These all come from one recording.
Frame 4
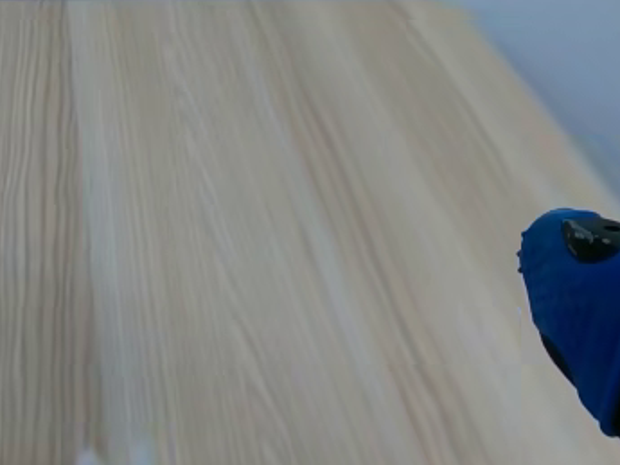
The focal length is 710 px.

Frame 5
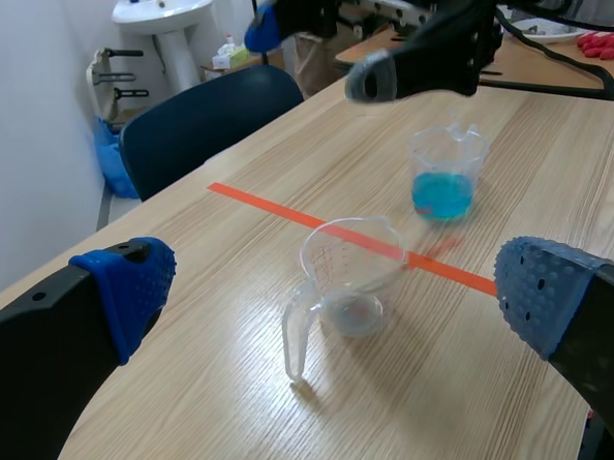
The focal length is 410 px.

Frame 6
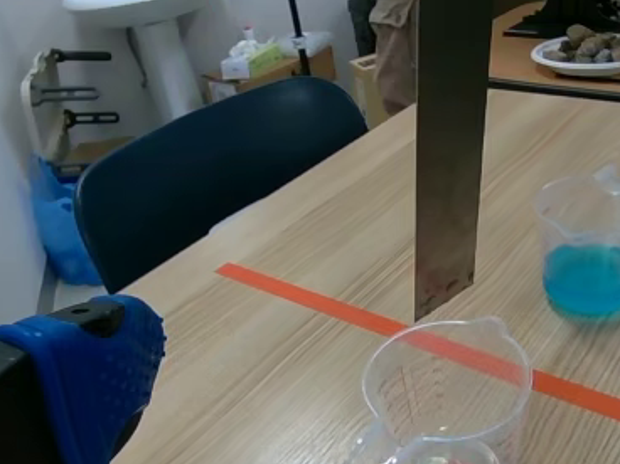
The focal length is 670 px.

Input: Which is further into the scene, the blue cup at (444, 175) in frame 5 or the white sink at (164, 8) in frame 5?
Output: The white sink
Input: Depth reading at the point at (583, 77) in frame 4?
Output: 0.731 m
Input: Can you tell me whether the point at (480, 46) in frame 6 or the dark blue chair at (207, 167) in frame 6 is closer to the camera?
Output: The point at (480, 46) in frame 6
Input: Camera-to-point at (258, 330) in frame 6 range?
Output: 0.566 m
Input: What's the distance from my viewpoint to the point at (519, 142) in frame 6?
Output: 0.804 m
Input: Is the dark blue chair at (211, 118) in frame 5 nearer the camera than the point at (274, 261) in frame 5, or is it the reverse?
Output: The point at (274, 261) in frame 5
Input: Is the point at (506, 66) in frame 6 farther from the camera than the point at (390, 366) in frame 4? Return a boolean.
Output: True
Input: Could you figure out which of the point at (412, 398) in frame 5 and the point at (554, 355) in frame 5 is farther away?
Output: The point at (412, 398) in frame 5
